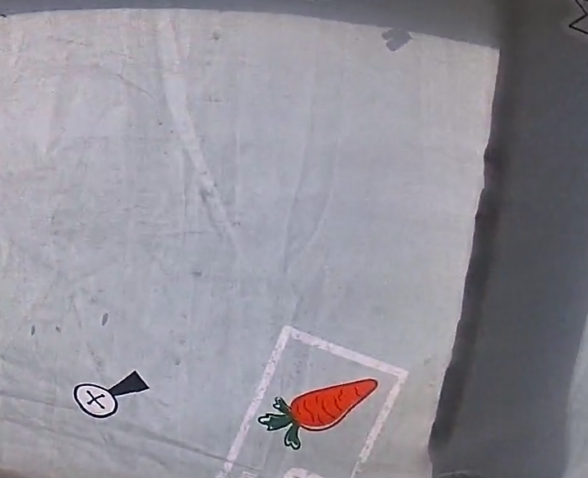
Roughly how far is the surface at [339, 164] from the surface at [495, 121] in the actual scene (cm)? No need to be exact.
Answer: It comes to 9 cm.
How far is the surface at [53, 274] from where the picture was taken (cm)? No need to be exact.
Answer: The surface at [53, 274] sits about 33 cm away.
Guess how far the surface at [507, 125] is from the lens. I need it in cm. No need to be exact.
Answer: Maybe 32 cm.
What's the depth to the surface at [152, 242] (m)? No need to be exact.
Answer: Approximately 0.33 m.
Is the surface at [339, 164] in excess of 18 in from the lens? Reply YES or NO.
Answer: NO
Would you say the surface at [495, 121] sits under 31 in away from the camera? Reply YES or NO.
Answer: YES
